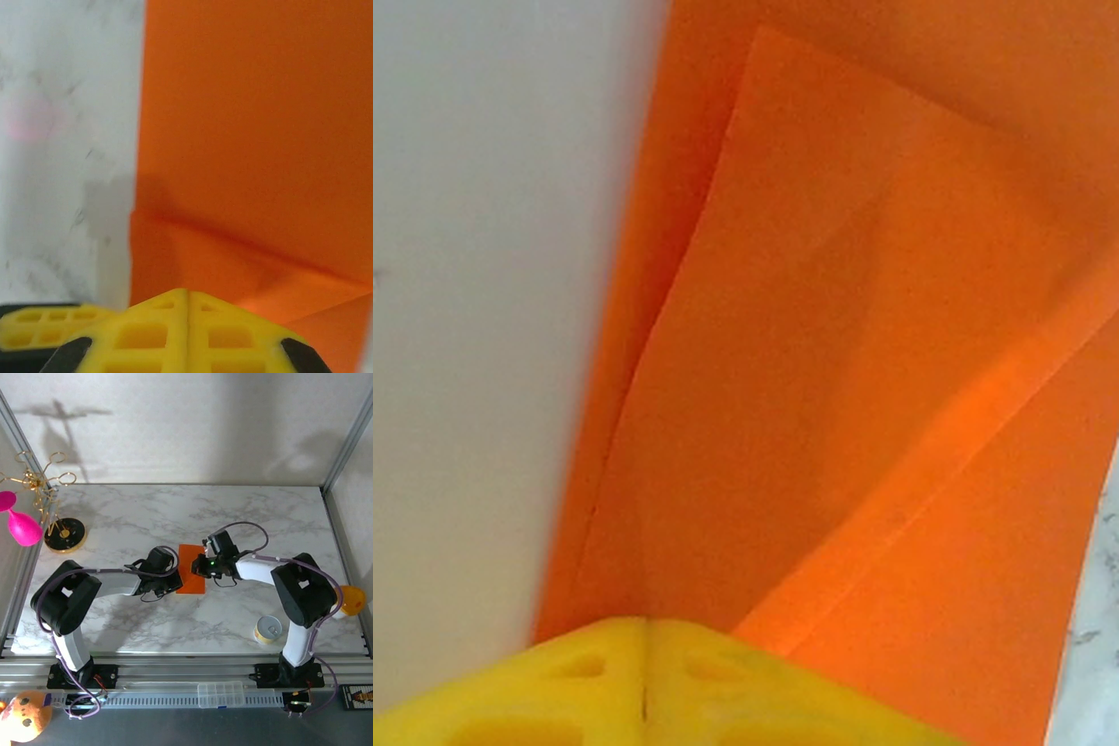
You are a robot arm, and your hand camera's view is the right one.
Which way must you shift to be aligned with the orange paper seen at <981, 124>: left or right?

Right, judging by the image.

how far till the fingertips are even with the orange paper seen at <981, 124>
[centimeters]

That'd be 3.5 cm.

